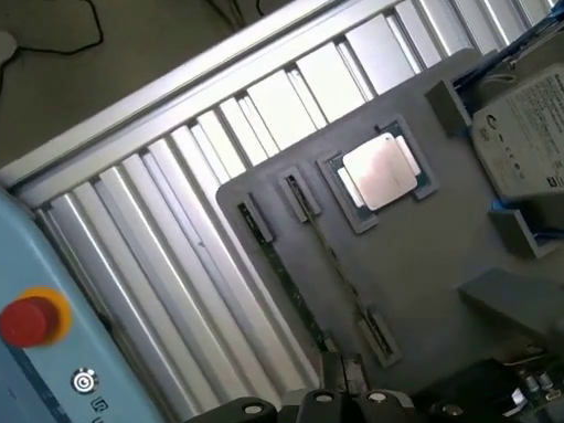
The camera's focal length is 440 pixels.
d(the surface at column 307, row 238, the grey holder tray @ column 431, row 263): 3 inches
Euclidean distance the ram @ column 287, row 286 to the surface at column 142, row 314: 4 inches
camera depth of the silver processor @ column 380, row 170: 11 inches
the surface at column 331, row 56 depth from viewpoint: 12 inches
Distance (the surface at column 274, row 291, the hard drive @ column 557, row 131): 8 inches
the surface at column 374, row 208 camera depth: 11 inches
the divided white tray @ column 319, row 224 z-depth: Divided white tray not visible
